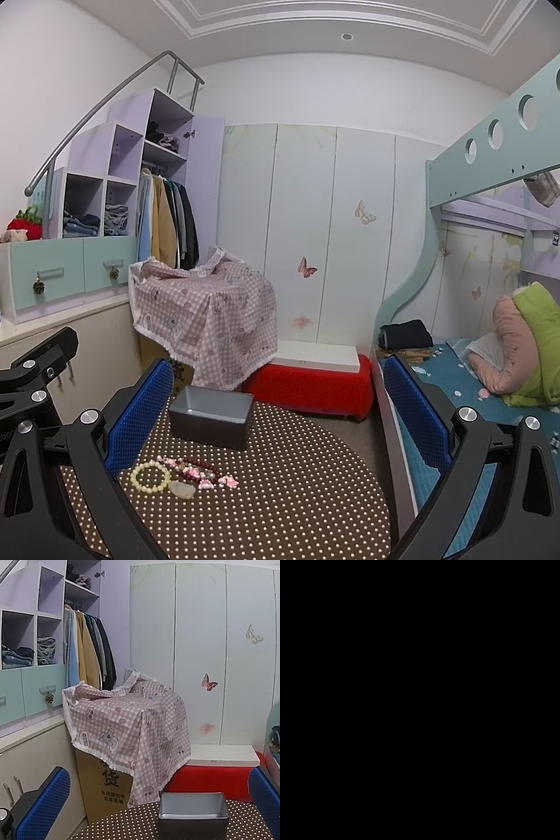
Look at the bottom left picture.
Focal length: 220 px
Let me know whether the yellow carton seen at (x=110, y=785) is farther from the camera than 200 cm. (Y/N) N
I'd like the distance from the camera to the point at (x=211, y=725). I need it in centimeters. 171.2 cm
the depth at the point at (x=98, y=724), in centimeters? 112.4 cm
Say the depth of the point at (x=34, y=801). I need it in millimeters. 81 mm
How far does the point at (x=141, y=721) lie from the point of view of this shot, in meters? 1.044 m
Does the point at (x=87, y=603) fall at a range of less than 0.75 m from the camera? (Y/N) N
